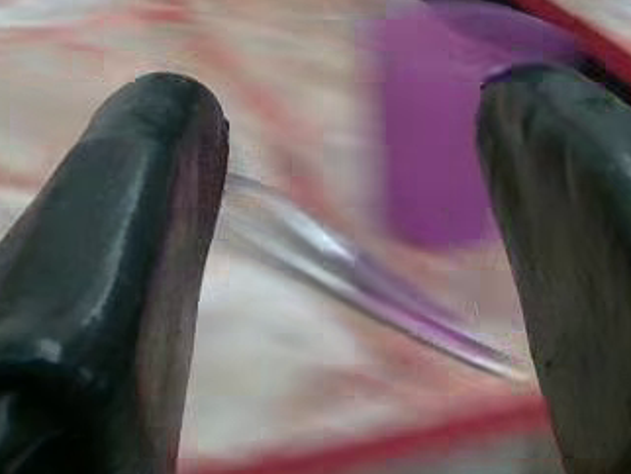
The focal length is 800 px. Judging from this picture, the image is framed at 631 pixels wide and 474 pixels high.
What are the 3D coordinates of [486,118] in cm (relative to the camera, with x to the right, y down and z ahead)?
(2.2, -1.5, 10.1)

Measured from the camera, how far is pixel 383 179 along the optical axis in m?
0.298

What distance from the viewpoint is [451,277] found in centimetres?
29.0

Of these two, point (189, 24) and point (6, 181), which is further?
point (189, 24)

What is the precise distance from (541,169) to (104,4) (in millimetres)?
502

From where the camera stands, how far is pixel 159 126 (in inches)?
3.03

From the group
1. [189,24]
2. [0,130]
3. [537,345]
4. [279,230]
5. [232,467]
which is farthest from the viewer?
[189,24]

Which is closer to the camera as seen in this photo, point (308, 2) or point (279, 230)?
point (279, 230)

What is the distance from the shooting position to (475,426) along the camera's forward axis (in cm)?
23.8

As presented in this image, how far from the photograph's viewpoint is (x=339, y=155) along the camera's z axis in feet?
1.182

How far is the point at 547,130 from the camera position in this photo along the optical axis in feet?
0.256

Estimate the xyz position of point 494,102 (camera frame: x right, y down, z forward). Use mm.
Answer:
(22, -17, 95)

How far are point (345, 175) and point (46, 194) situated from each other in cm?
28.1

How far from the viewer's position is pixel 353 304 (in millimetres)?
277

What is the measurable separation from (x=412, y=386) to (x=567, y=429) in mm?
170

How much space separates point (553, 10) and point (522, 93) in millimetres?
473

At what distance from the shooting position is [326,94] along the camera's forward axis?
0.414 metres
